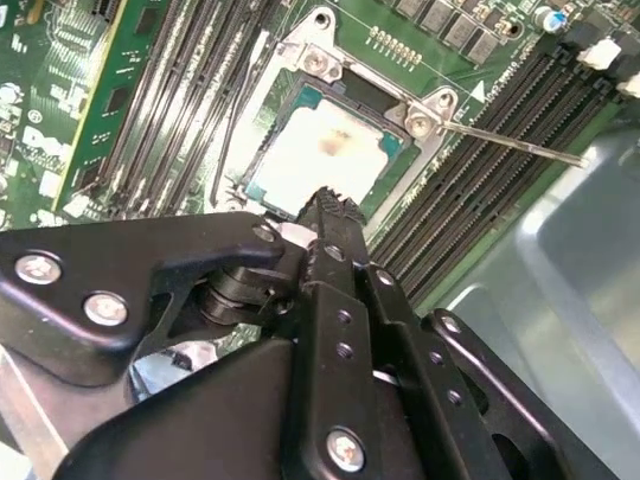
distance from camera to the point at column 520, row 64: 17.9 cm.
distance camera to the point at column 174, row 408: 6.2 cm.
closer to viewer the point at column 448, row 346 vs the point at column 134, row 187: The point at column 448, row 346.
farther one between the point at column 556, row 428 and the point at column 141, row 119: The point at column 141, row 119.
